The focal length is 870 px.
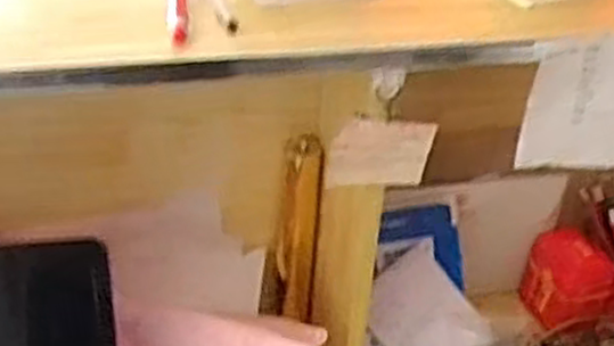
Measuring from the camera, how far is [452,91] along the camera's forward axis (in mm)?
883

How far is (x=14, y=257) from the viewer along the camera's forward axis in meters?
0.817

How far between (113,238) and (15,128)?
0.142 meters

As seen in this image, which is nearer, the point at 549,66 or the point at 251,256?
the point at 549,66

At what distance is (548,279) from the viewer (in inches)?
37.04

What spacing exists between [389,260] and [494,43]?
0.962 feet

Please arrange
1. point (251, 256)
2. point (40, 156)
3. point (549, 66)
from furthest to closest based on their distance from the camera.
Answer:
1. point (251, 256)
2. point (40, 156)
3. point (549, 66)

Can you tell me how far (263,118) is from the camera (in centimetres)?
84.0

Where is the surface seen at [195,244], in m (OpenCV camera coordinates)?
(-0.113, 0.072, 0.877)

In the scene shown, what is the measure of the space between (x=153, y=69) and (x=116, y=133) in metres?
0.202

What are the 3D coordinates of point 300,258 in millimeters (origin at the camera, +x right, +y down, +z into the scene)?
(-7, 89, 896)

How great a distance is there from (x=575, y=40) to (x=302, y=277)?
379 mm

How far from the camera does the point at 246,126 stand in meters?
0.839

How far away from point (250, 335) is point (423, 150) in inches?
9.00

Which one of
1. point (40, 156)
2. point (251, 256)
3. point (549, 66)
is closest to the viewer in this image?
point (549, 66)

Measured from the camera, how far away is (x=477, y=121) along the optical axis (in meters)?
0.885

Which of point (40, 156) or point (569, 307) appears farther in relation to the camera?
point (569, 307)

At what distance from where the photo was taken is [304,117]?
33.41 inches

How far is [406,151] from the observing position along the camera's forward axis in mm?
698

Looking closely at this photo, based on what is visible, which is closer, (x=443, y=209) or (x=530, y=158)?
(x=530, y=158)

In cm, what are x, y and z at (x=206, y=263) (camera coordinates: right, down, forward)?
(-10.3, 9.3, 88.8)

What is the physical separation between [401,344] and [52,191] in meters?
0.371

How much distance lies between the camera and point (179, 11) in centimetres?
63.5
